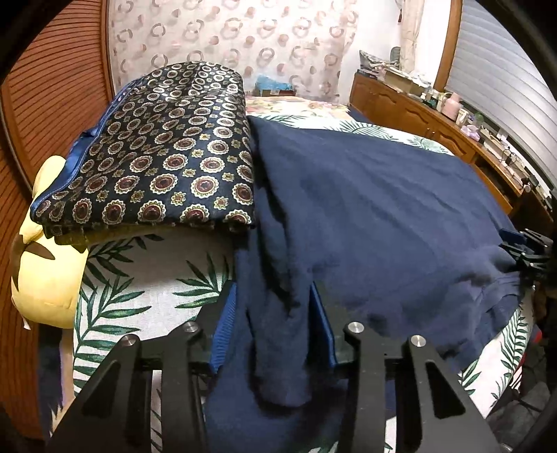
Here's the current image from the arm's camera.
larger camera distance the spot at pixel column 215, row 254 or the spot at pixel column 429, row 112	The spot at pixel column 429, row 112
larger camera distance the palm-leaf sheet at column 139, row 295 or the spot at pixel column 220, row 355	The palm-leaf sheet at column 139, row 295
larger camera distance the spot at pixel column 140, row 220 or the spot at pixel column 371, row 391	The spot at pixel column 140, row 220
